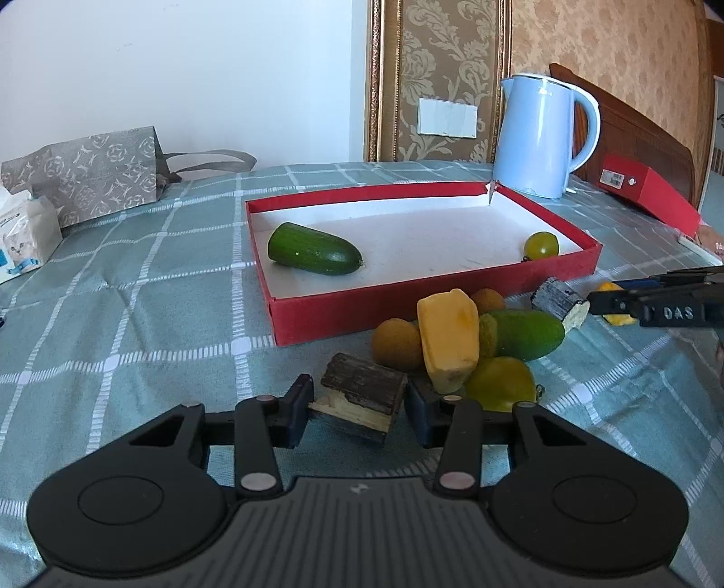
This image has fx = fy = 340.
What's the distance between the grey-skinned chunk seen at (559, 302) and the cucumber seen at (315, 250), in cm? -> Roughly 17.6 centimeters
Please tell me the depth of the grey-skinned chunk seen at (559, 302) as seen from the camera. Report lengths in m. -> Roughly 0.198 meters
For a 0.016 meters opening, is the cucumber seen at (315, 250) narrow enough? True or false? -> False
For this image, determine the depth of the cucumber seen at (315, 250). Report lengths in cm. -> Roughly 24.5 centimeters
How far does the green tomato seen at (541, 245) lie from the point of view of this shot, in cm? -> Roughly 27.4 centimeters
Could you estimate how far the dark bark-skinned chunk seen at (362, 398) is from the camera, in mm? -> Roughly 127 millimeters
